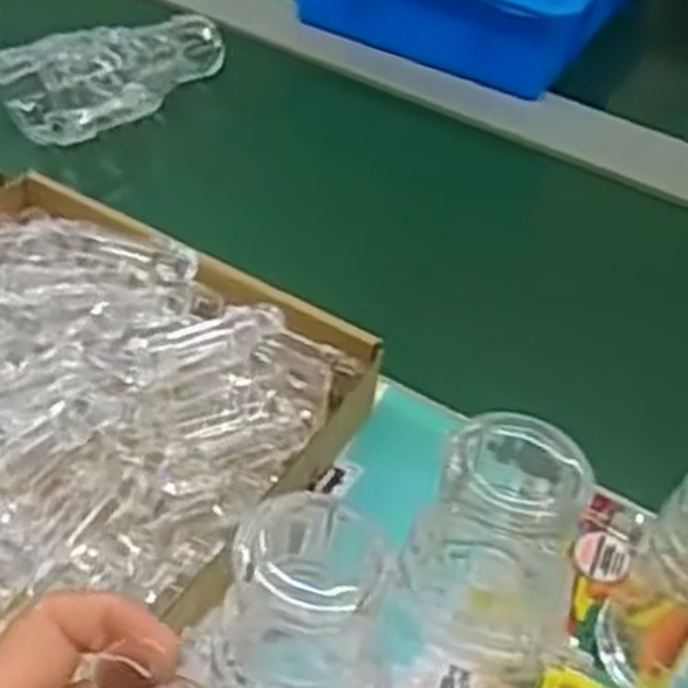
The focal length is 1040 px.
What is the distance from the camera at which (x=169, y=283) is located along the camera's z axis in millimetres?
602

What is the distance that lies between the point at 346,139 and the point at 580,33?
0.24 metres

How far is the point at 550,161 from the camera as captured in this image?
3.227 feet

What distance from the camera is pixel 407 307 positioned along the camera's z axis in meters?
1.06

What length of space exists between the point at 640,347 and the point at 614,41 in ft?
1.53

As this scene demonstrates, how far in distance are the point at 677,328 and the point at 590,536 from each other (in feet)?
1.48

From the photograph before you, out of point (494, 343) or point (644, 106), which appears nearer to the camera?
point (494, 343)

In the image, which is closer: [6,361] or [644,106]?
[6,361]

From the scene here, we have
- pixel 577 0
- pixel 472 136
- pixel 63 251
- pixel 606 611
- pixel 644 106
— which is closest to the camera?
pixel 606 611

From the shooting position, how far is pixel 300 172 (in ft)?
3.35

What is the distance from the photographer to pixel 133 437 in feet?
1.81

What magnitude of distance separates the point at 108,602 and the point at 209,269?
1.170 feet

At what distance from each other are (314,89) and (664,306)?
0.38 metres

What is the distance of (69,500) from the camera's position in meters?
0.52

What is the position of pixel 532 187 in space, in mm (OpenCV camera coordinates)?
(179, -149, 996)

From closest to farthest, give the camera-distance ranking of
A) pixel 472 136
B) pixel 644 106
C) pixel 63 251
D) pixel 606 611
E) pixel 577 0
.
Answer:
pixel 606 611 < pixel 63 251 < pixel 577 0 < pixel 472 136 < pixel 644 106

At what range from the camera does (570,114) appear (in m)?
0.97

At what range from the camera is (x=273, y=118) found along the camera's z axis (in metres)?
0.99

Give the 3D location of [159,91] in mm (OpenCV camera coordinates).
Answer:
(-147, -202, 821)

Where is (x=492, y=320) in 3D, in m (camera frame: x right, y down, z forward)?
(0.147, -0.024, 1.045)

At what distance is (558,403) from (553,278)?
123mm

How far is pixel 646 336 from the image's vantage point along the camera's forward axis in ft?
3.24

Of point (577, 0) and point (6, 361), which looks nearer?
point (6, 361)
